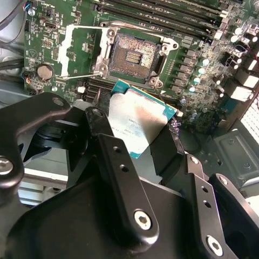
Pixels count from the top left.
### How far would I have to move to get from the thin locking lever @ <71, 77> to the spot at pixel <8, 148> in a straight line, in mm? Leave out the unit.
248

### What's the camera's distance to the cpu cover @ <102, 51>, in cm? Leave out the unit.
27.2

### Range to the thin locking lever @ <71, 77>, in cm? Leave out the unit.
29.8

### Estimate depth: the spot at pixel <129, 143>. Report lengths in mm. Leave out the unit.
154

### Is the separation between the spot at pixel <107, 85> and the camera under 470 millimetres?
yes

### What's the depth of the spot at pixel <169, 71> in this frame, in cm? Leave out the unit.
29.6

